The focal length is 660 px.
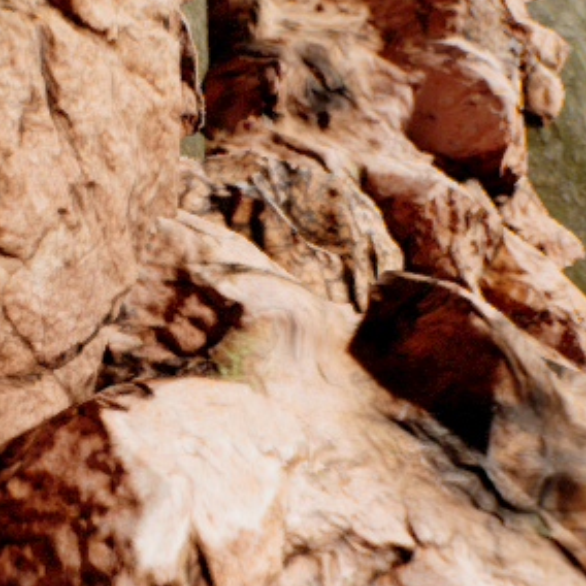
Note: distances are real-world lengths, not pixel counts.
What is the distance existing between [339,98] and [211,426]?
9.37 metres

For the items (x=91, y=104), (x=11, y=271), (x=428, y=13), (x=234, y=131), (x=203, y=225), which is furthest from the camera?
(x=428, y=13)

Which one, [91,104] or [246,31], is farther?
[246,31]

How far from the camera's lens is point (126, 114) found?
844 centimetres

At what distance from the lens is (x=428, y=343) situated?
10.8 metres

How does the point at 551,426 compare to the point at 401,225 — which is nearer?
the point at 551,426

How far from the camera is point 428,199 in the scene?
13.4m

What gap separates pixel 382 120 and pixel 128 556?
11.2 meters

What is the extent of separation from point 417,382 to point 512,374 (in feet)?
4.22

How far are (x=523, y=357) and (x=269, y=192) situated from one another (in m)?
4.66

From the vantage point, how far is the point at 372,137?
555 inches

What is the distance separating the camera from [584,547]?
29.5ft

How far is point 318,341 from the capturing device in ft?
32.5

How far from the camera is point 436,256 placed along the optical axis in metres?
14.0

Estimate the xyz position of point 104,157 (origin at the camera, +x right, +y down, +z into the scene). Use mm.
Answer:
(-2385, -1688, 8067)

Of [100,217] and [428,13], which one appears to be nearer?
[100,217]

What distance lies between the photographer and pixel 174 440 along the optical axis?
20.7 ft

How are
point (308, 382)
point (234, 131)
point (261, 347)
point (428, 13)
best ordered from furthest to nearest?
point (428, 13) > point (234, 131) > point (308, 382) > point (261, 347)

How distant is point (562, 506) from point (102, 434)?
6307 millimetres

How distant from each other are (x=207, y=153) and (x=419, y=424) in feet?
20.9

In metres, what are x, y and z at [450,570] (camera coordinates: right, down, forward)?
(1.63, 3.00, 7.41)

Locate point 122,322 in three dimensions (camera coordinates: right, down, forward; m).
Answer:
(-2.25, 0.40, 8.40)

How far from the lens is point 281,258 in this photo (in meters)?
10.7
